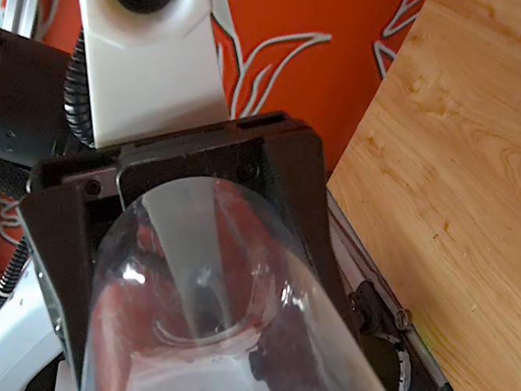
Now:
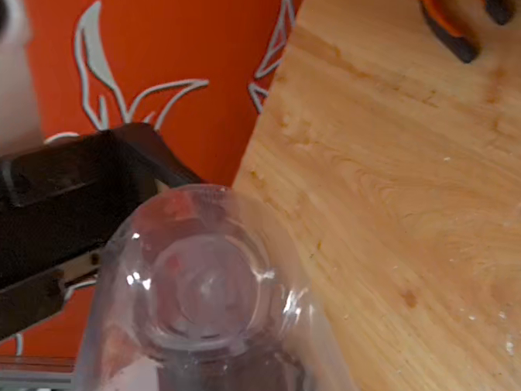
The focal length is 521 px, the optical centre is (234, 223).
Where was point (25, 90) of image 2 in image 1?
moved
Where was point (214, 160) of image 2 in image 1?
[328, 122]
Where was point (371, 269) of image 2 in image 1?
[511, 260]
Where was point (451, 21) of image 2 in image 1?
out of view
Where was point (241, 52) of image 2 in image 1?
[372, 6]
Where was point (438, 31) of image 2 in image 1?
out of view
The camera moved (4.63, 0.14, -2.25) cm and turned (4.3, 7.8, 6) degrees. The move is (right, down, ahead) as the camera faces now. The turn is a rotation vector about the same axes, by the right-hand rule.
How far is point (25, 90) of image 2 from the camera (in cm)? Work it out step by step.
Match in image 1: it moved, so can't triangulate
Depth ≈ 22.8 cm
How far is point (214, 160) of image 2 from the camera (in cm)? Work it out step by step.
Match in image 1: (328, 122)
Lens distortion: small, but non-square pixels can throw off triangulation
Depth ≈ 76.0 cm
